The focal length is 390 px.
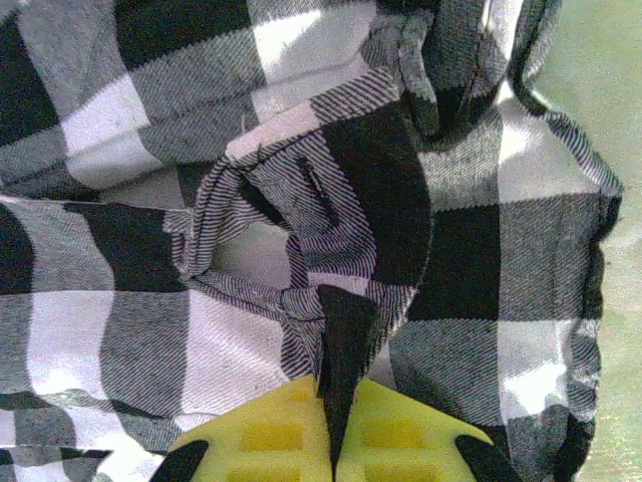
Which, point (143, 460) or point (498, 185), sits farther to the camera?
point (143, 460)

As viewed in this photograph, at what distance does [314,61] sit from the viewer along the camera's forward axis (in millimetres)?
109

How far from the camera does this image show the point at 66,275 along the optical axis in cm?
15.1

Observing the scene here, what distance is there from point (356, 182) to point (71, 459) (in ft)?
0.67

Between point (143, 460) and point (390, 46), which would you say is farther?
point (143, 460)

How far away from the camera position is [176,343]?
13.9cm

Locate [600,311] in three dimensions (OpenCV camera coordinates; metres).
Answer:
(0.088, 0.022, 0.123)

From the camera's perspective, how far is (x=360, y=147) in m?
0.09

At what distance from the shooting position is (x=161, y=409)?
0.466ft

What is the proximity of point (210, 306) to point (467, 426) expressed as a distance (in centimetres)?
9.6

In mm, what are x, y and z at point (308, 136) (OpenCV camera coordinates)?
(-4, -25, 94)

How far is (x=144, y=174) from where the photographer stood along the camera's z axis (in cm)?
14.4

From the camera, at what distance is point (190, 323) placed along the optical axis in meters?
0.14

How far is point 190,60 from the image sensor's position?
0.355 ft

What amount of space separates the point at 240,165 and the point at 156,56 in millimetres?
42

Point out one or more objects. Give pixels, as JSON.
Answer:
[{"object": "checked cloth", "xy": [346, 331]}]

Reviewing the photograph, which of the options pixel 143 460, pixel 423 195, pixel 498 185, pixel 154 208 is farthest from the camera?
pixel 143 460

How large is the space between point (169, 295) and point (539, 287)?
0.419ft
